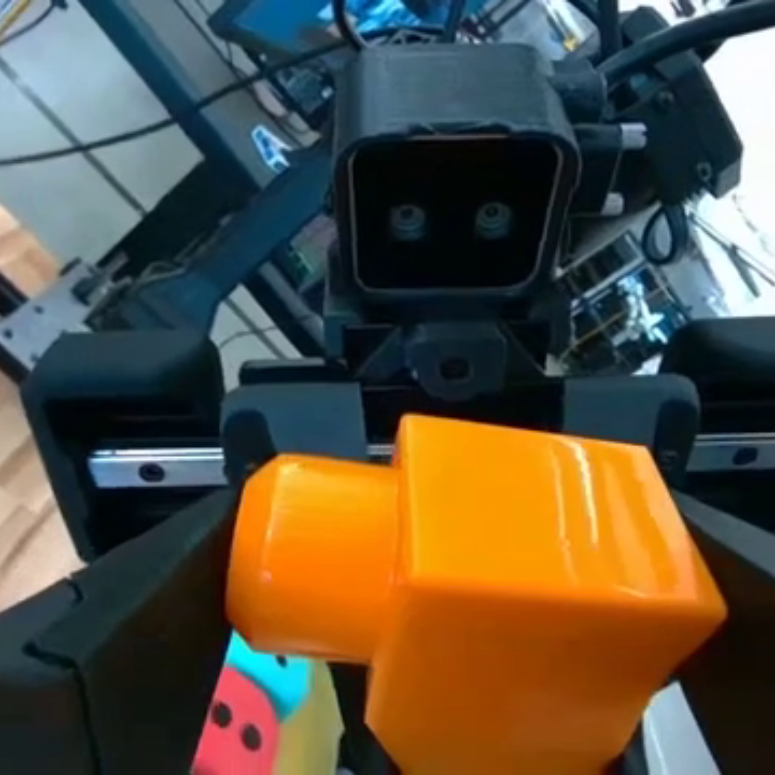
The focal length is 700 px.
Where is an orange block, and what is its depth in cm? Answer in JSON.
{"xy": [483, 567], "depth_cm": 8.1}
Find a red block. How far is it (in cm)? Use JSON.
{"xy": [233, 739], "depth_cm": 45.7}
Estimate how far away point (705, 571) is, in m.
0.08
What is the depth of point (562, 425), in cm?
14.4
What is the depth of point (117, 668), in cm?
6.6
